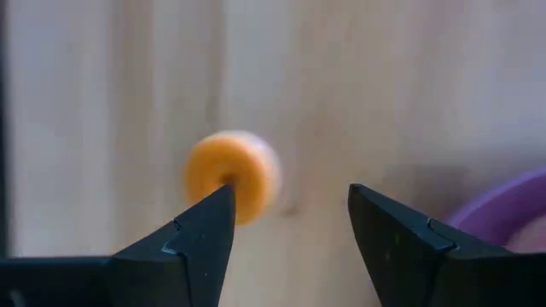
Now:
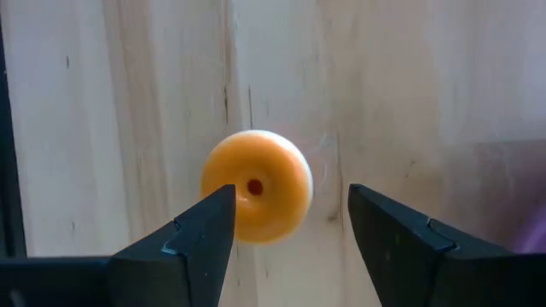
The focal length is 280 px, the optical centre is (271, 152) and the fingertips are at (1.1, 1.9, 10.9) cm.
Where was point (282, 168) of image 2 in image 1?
[257, 165]
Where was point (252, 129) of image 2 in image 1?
[232, 128]
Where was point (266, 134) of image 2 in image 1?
[245, 134]
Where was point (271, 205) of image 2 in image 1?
[242, 199]
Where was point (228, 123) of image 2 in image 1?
[211, 122]
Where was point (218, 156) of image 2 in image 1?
[202, 152]
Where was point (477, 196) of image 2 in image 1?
[411, 199]
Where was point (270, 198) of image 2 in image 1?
[243, 192]
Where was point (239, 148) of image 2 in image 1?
[221, 146]
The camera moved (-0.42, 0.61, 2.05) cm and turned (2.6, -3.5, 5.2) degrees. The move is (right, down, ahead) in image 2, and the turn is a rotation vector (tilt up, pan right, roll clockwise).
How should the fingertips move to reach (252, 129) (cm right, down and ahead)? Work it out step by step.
Same point in image 1: (232, 128)
Lens distortion: small
With the camera's turn undone = (232, 128) rotated by (-2.6, 3.5, -5.2) degrees = (248, 144)
Parallax in y = 144 − 129 = 15 px
Pixels from centre = 144 − 152 = -8 px
Depth = (focal length × move down − pixels from centre × move ahead) ÷ parallax = (280 × 0.61 − (-8) × 2.05) ÷ 15 = (170.8 − (-16.4)) ÷ 15 = 187.2 ÷ 15 = 12.5 cm
Right of the camera = (x − centre x) × depth ÷ focal length = (252 − 271) × 12.5 ÷ 280 = -0.8 cm
Down from the camera = (y − centre y) × depth ÷ focal length = (129 − 152) × 12.5 ÷ 280 = -1.0 cm
Offset = (right, down, depth) − fingertips = (-0.8, -1.0, 12.5) − (1.1, 1.9, 10.9) = (-1.9, -2.9, 1.6) cm
Is that point where the fingertips would close? no
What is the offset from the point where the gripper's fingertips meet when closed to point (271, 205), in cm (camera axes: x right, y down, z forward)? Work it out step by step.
Same point in image 1: (242, 199)
Lens distortion: small
With the camera's turn undone = (242, 199) rotated by (-2.6, 3.5, -5.2) degrees = (264, 214)
Parallax in y = 214 − 205 = 9 px, too small to triangulate
Depth by eye ≈ 10.4 cm
Right of the camera = (x − centre x) × depth ÷ focal length = (271 − 271) × 10.4 ÷ 280 = 0.0 cm
Down from the camera = (y − centre y) × depth ÷ focal length = (205 − 152) × 10.4 ÷ 280 = 2.0 cm
Offset = (right, down, depth) − fingertips = (0.0, 2.0, 10.4) − (1.1, 1.9, 10.9) = (-1.1, 0.1, -0.5) cm
Is that point where the fingertips would close? yes
